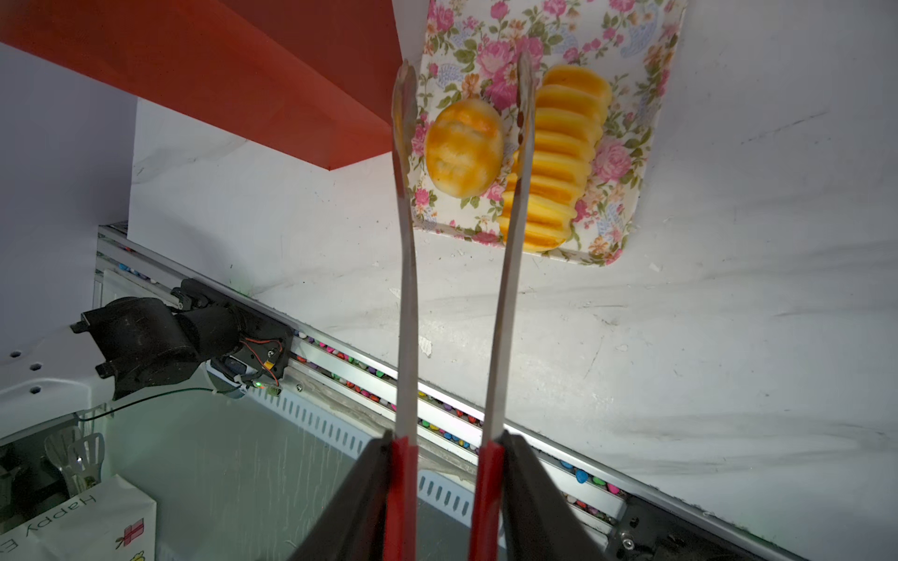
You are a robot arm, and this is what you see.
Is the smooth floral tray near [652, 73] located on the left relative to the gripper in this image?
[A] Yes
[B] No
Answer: B
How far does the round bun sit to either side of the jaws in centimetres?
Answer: Right: 1.6 centimeters
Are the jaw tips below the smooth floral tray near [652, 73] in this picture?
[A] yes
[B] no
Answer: A
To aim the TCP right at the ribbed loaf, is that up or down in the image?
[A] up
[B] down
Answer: A
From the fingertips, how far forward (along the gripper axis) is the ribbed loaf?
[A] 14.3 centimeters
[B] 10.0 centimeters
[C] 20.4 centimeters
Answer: C
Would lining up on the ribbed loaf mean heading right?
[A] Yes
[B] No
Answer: A
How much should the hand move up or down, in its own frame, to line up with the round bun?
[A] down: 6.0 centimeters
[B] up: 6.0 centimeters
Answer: B
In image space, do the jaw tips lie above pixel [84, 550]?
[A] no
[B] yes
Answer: B
